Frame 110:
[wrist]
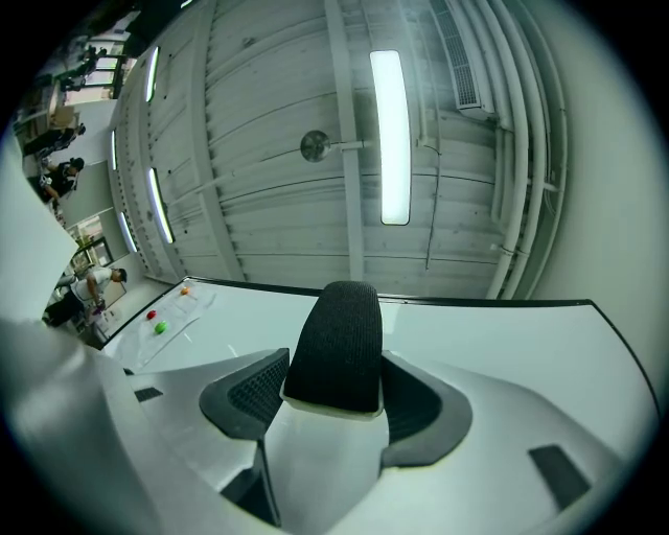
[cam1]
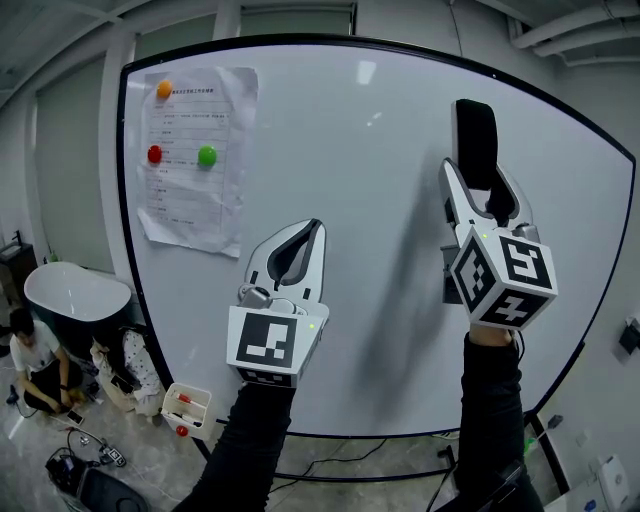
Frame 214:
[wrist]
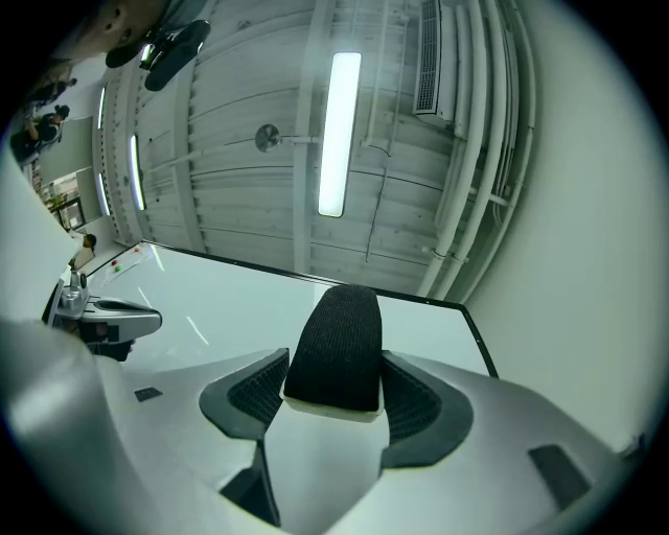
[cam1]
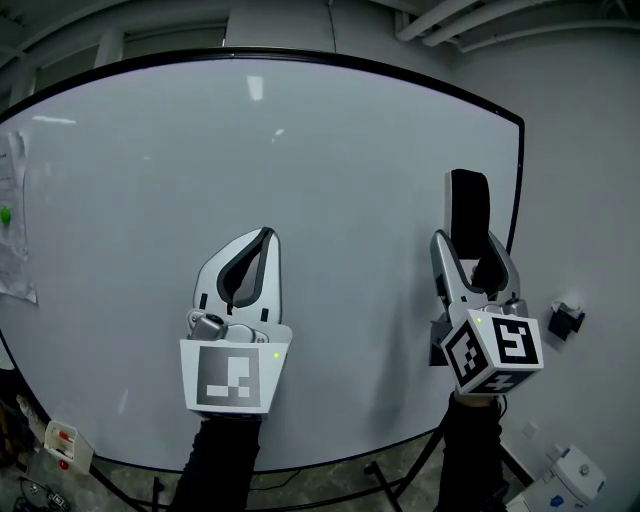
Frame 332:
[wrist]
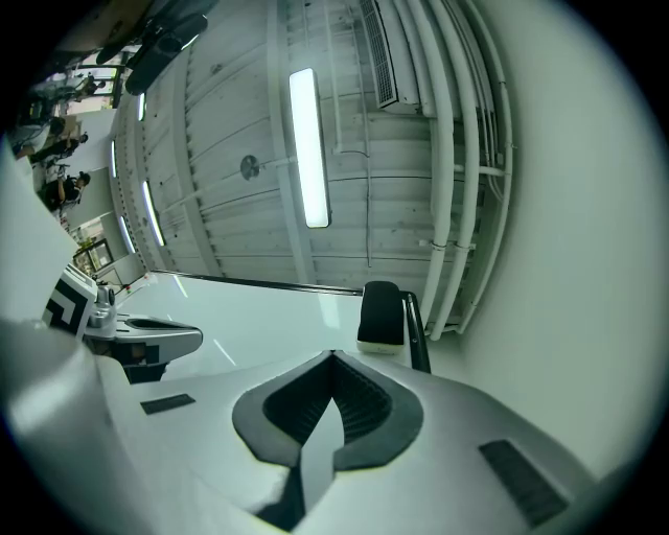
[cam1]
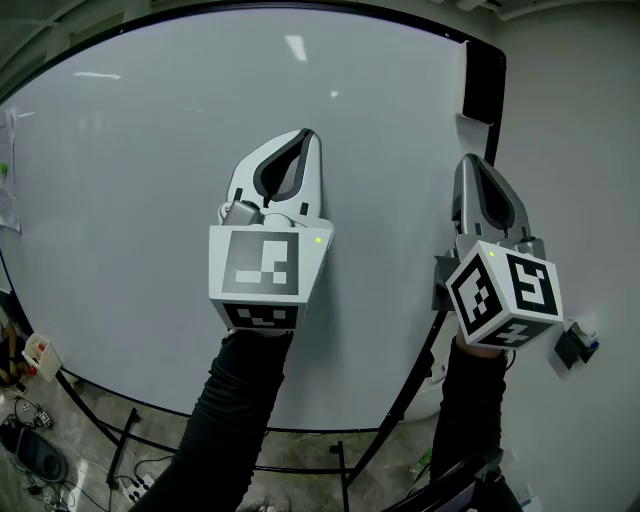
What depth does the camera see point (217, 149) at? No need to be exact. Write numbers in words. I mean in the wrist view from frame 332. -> one thousand three hundred twenty-three millimetres
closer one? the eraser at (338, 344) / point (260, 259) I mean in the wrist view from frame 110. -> the eraser at (338, 344)
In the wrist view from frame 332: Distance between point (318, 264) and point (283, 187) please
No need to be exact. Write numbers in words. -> eight hundred fifty-three millimetres
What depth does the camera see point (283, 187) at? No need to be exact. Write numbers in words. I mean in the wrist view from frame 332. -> one thousand one hundred eighty-five millimetres
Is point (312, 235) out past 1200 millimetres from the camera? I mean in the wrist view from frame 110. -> yep
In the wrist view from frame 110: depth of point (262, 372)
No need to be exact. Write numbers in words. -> seventy-one millimetres
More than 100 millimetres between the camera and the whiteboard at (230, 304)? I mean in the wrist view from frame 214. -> yep
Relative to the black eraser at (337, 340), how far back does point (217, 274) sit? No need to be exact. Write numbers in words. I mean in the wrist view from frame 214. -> two hundred twenty-seven millimetres
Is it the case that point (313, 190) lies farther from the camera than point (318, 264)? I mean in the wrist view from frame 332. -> nope
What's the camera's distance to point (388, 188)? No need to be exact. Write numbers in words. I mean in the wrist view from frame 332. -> one thousand one hundred seventy-six millimetres
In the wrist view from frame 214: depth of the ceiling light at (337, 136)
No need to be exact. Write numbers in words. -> eight hundred thirty millimetres
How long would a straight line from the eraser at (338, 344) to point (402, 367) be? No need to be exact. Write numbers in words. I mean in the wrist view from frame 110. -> forty-one millimetres
